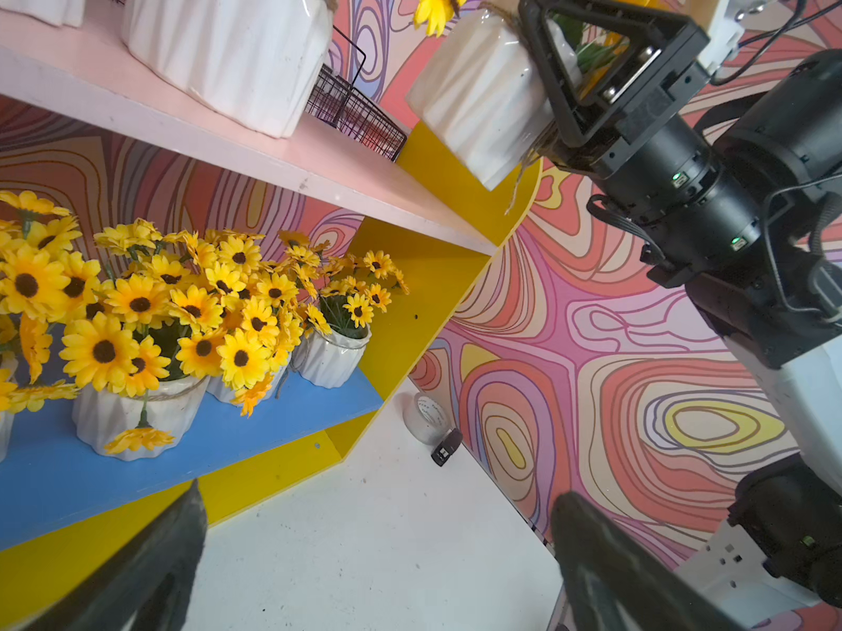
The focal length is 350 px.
The separation between the fingertips and the white ribbed sunflower pot near (106,413) measures 25.5 cm.
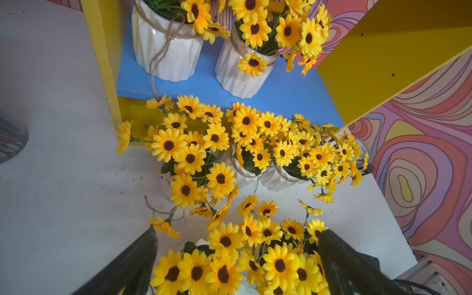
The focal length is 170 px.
The separation between the fingertips and the sunflower near (251,65) measures 17.6 cm.
